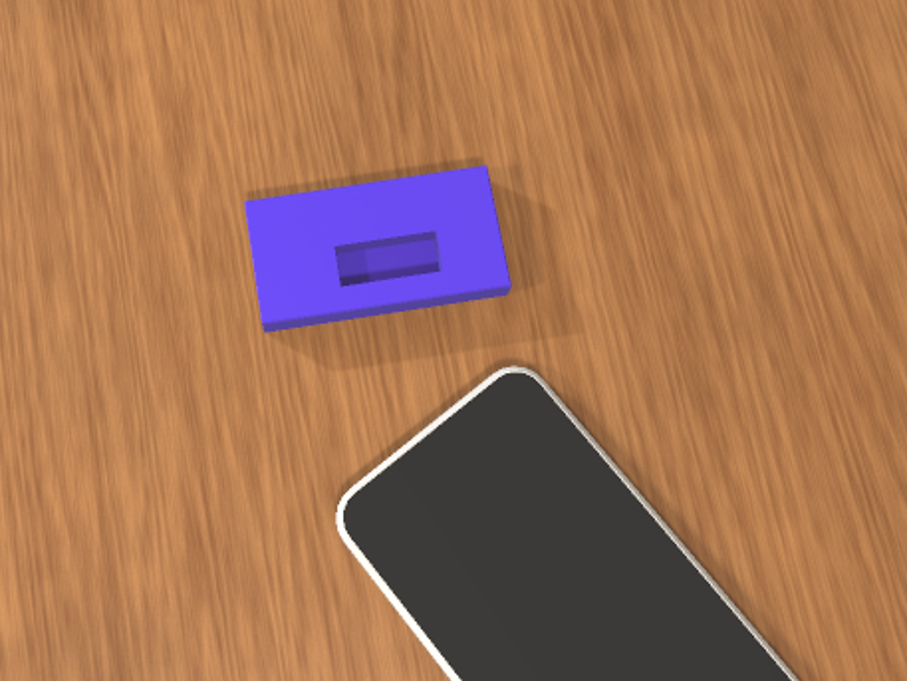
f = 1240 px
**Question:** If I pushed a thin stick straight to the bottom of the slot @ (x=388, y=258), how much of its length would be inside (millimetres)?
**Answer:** about 9 millimeters

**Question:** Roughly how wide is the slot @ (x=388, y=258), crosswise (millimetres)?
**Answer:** about 13 millimeters

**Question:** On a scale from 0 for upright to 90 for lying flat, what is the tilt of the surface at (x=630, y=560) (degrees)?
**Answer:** about 90°

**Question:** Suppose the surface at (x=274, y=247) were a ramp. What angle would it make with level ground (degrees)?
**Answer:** about 0°

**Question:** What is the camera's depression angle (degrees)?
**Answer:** about 76°

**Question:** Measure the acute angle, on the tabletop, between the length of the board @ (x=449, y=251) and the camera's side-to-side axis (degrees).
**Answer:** about 10°

